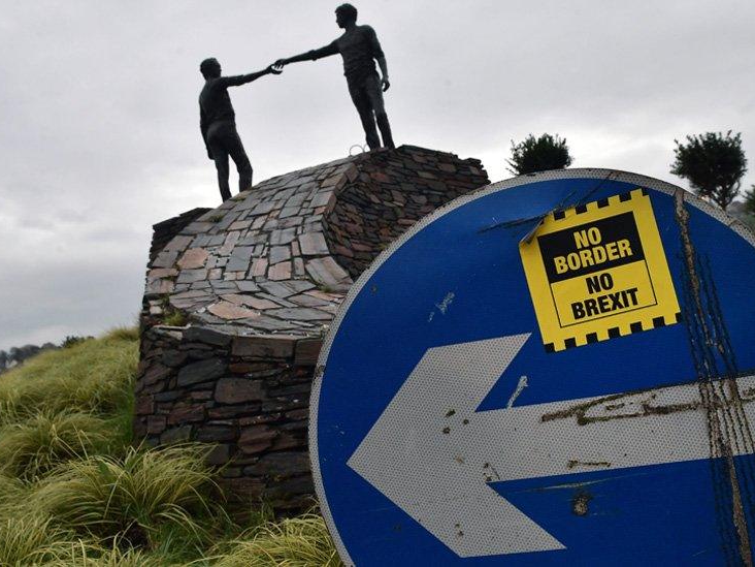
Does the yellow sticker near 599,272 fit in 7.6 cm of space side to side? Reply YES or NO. NO
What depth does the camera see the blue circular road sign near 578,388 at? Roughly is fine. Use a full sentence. Measured from the camera, the blue circular road sign near 578,388 is 95 cm away.
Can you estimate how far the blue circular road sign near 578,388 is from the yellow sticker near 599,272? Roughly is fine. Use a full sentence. The actual distance between the yellow sticker near 599,272 and the blue circular road sign near 578,388 is close to 13 cm.
